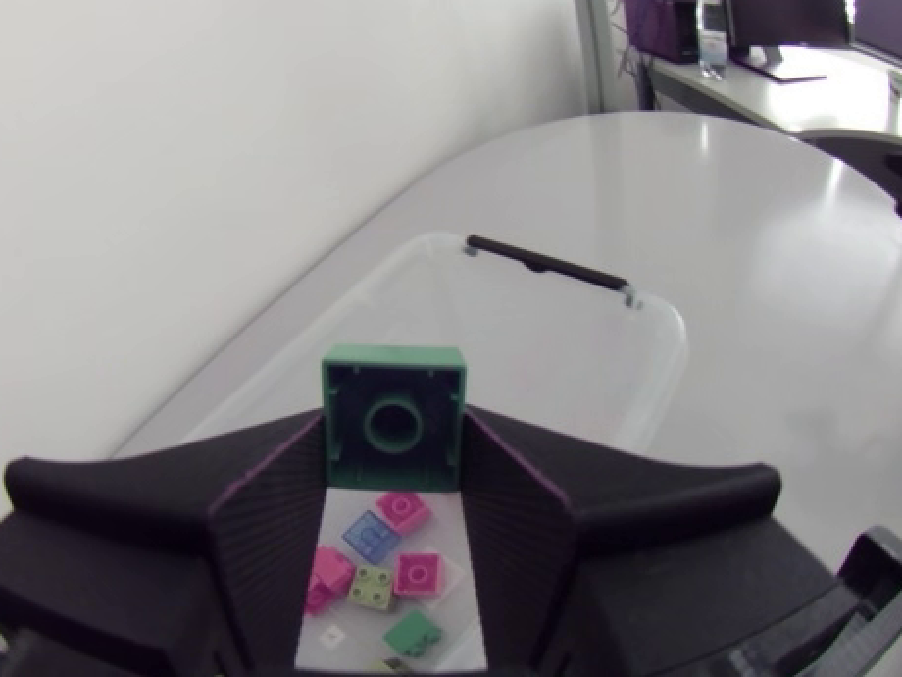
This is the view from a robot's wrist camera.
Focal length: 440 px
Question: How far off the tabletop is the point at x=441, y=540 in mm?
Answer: 0 mm

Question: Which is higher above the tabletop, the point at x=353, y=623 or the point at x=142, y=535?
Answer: the point at x=142, y=535

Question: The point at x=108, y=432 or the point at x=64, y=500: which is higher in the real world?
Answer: the point at x=64, y=500

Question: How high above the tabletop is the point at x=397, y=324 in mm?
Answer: 138 mm

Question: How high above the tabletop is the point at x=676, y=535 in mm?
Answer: 285 mm

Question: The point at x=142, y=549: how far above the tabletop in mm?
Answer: 301 mm

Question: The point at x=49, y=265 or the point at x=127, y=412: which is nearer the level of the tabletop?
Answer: the point at x=127, y=412

